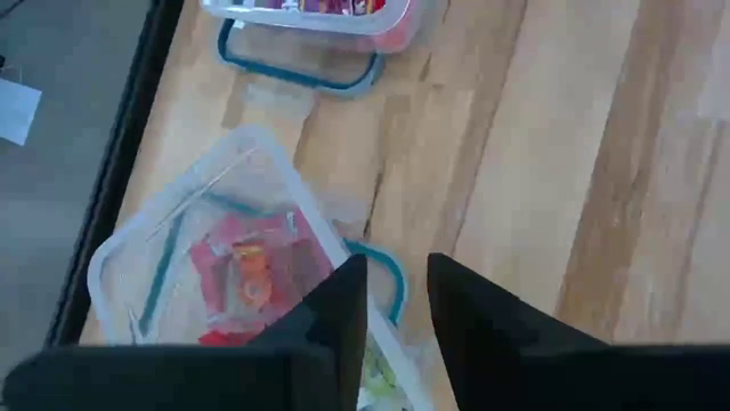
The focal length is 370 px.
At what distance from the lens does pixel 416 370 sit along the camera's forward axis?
0.259 m

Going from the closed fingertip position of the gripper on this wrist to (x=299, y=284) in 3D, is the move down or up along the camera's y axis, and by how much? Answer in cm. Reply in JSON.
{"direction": "down", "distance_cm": 4.0}

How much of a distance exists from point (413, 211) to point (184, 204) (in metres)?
0.176

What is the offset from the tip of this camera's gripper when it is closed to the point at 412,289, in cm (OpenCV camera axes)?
(2.3, 4.1, 16.3)

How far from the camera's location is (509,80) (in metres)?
0.283

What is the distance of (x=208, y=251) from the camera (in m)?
0.324

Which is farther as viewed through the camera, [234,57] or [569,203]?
[234,57]

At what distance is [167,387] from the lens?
1.36 inches

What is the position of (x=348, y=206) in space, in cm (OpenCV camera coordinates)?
(-1.6, -0.2, 30.4)

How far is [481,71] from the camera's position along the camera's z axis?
0.292m

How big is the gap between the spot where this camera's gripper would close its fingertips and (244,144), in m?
0.175

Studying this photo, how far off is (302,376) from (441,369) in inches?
9.64

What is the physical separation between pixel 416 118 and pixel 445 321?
0.235 m

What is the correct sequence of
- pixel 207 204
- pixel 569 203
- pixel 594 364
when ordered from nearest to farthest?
1. pixel 594 364
2. pixel 569 203
3. pixel 207 204

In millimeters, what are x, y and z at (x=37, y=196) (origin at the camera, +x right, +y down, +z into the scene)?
(-397, -13, 438)

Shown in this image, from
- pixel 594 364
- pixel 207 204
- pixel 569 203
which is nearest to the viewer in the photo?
pixel 594 364

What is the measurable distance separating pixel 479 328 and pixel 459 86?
26.0 centimetres

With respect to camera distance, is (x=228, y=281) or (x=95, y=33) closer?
(x=228, y=281)

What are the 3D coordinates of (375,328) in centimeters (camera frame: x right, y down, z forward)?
(0.4, 6.5, 20.1)

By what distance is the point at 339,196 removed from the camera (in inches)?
12.13

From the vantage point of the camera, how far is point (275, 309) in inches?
11.06

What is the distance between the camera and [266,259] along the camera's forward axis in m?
0.295

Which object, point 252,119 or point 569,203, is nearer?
point 569,203

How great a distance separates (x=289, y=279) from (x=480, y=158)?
173mm

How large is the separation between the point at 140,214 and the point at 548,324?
28.2cm

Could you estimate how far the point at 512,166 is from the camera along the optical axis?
26.9 centimetres

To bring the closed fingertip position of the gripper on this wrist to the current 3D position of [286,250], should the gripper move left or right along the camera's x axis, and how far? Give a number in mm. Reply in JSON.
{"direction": "left", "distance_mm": 75}
